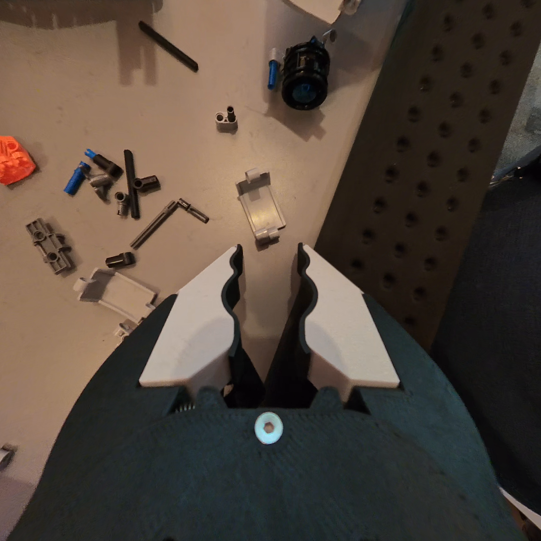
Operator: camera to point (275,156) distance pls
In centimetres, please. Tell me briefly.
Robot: Point (275,156) is at a depth of 16.6 centimetres.
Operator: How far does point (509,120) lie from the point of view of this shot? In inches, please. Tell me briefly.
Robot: The estimated depth of point (509,120) from the camera is 6.1 inches.
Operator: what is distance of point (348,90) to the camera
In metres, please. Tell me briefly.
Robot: Point (348,90) lies at roughly 0.168 metres from the camera.
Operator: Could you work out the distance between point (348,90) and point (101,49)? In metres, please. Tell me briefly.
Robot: The actual distance between point (348,90) and point (101,49) is close to 0.177 metres.
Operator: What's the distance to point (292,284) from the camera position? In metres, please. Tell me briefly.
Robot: Looking through the camera, point (292,284) is about 0.166 metres away.
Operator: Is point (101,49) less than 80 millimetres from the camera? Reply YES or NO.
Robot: NO.
